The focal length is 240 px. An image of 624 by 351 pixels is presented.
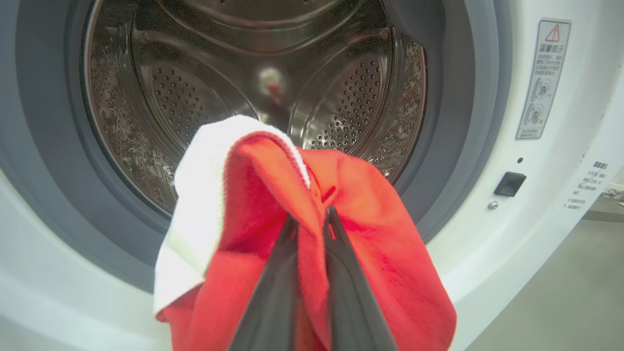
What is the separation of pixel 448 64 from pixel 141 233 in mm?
276

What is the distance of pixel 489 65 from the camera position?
14.1cm

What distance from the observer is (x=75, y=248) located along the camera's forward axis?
16.4 centimetres

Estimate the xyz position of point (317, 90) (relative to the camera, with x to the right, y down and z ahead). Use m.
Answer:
(0.012, -0.150, 0.444)

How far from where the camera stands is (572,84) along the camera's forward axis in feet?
0.51

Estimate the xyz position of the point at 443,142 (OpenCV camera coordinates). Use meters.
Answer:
(0.104, -0.022, 0.186)

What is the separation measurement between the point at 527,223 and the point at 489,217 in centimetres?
3.2

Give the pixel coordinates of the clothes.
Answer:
[370, 234]

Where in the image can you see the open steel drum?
[194,97]

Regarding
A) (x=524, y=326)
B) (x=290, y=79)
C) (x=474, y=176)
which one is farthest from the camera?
(x=524, y=326)

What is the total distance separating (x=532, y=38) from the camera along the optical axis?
0.454 ft

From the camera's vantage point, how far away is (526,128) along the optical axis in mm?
170

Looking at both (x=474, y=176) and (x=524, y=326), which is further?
(x=524, y=326)

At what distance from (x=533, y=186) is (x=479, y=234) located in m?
0.06

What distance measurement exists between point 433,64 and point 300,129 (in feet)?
1.05

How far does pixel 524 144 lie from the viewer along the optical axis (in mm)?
176

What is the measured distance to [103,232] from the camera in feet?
0.56

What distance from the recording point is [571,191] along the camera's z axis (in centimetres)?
18.3

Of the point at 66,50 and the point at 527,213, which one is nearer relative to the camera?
the point at 66,50
